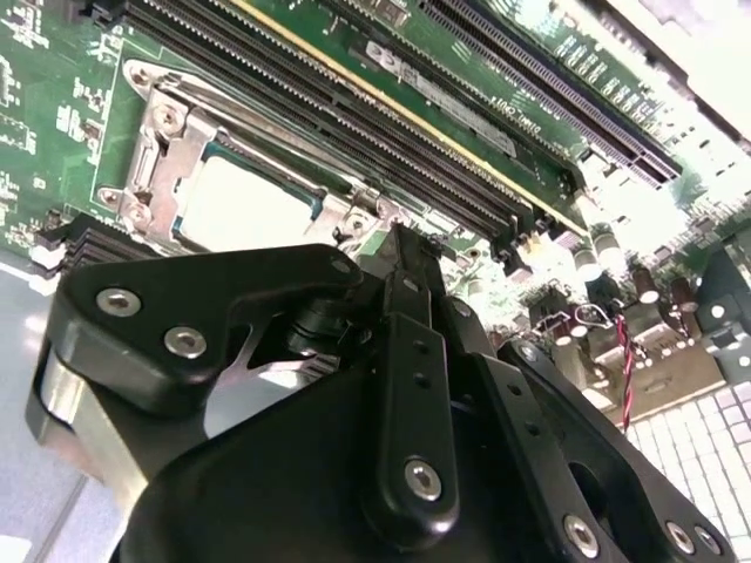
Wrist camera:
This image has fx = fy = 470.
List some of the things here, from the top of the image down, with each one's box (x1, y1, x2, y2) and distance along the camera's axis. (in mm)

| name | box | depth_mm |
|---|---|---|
| green computer motherboard | [0, 0, 751, 325] | 153 |
| green RAM module | [235, 0, 586, 235] | 125 |
| red and black wire | [615, 313, 636, 434] | 164 |

